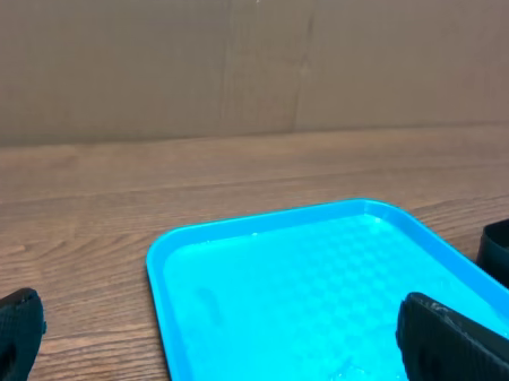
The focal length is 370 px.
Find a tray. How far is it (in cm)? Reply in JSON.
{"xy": [311, 269], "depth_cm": 35.7}
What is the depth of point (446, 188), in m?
0.524
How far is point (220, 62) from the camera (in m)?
0.583
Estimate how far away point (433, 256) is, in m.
0.382
